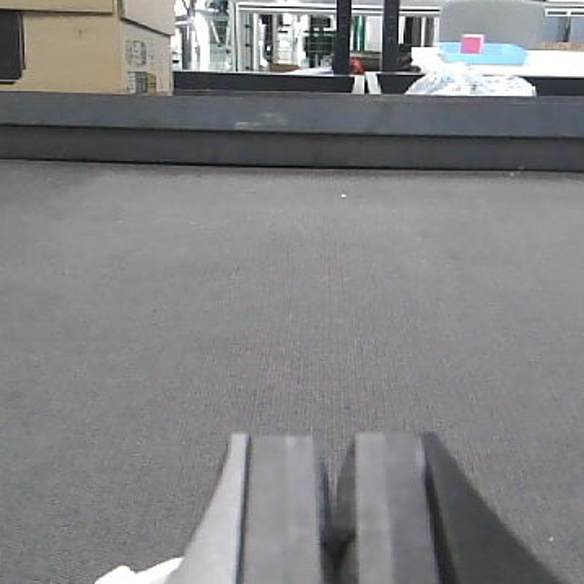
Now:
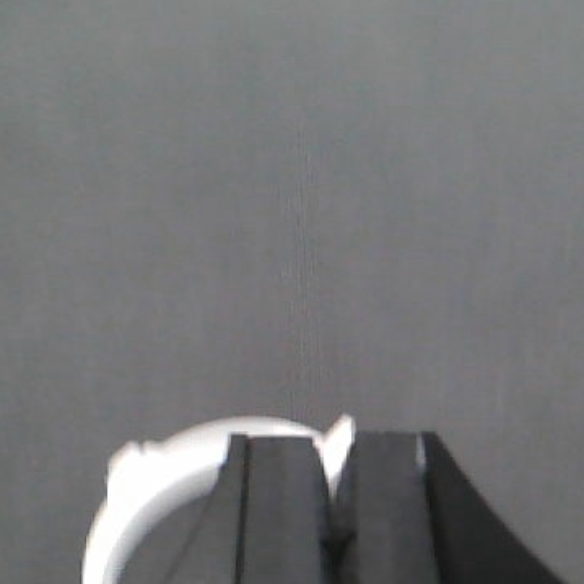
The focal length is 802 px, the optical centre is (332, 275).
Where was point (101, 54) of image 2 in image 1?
[142, 239]
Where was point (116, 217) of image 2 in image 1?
[132, 351]
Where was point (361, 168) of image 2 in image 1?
[385, 325]
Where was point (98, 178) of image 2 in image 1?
[121, 322]
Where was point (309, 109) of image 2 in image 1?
[336, 282]
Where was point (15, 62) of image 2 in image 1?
[61, 242]
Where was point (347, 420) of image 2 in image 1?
hidden
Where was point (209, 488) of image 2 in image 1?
out of view
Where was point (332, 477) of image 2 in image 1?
on the gripper
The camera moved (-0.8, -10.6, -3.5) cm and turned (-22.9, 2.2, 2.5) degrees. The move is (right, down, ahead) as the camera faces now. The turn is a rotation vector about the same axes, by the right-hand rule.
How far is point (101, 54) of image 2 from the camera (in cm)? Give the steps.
Same point in image 1: (142, 239)
Lens distortion: small
With the camera's turn undone = (142, 239) rotated by (22.9, -2.2, -2.5) degrees = (78, -99)
Disparity in y = -99 - 54 = -153 px
Pixels from centre = -99 - 275 = -374 px
Depth = (focal length × move down - pixels from centre × move ahead) / disparity = (802 × (-10.6) - (-374) × (-3.5)) / (-153) = (-8501.2 - 1309) / (-153) = -9810.2 / (-153) = 64.1 cm
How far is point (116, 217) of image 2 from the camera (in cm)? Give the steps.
Same point in image 1: (132, 351)
Lens distortion: small
With the camera's turn undone = (132, 351) rotated by (22.9, -2.2, -2.5) degrees = (86, 32)
Disparity in y = 32 - 217 = -185 px
Pixels from centre = 32 - 275 = -243 px
Depth = (focal length × move down - pixels from centre × move ahead) / disparity = (802 × (-10.6) - (-243) × (-3.5)) / (-185) = (-8501.2 - 850.5) / (-185) = -9351.7 / (-185) = 50.5 cm
